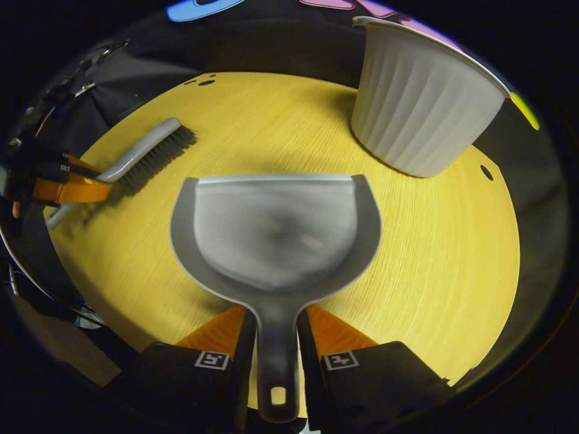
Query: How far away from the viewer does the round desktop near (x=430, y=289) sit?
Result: ~16.6 cm.
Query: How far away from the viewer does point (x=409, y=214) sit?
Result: ~20.7 cm.
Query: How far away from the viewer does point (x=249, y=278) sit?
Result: ~15.5 cm.
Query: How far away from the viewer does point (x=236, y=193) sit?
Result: ~18.2 cm.
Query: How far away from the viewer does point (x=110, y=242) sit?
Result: ~17.6 cm.
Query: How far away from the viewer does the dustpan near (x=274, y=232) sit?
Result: ~17.3 cm.
